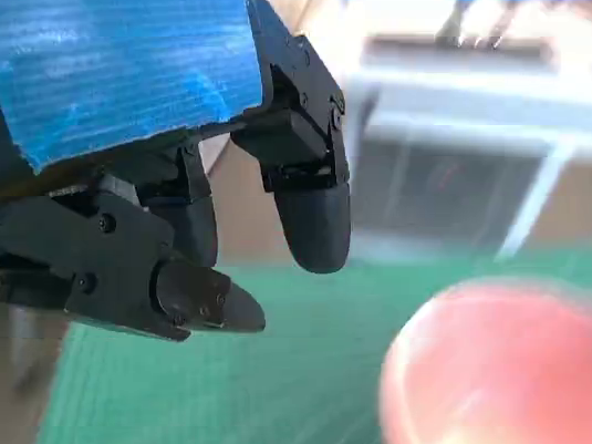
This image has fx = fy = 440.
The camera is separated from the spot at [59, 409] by 30.2 cm.
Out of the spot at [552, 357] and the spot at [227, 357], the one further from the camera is the spot at [227, 357].
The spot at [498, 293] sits 30.3 cm from the camera.
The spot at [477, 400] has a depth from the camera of 31.2 cm.
